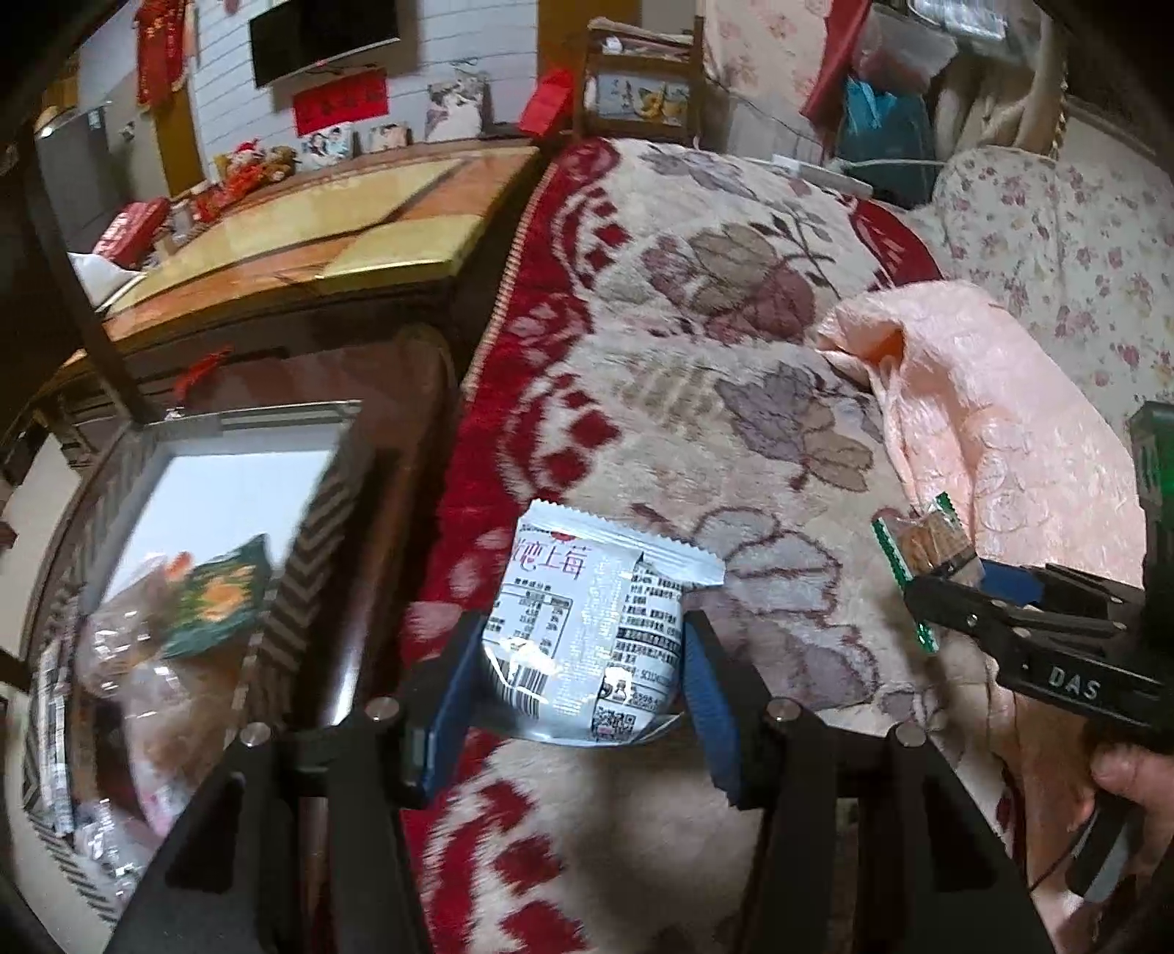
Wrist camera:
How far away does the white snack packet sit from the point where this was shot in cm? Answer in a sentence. The camera's distance to the white snack packet comes out to 10.3 centimetres.
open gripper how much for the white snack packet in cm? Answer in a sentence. To grasp the white snack packet, the gripper must open about 4.9 centimetres.
